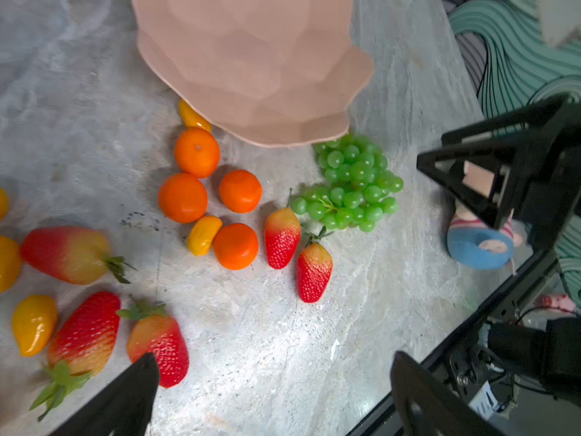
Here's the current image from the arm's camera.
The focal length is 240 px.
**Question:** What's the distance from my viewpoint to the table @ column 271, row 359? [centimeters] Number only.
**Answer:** 25.1

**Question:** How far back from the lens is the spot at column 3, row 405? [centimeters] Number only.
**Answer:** 15.9

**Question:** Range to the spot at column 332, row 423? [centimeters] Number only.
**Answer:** 26.9

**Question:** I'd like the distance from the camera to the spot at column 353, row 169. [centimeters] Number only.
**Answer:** 28.2

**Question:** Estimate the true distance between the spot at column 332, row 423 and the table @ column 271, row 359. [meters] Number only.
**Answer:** 0.102

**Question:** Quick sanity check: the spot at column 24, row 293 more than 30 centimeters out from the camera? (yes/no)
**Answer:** No.

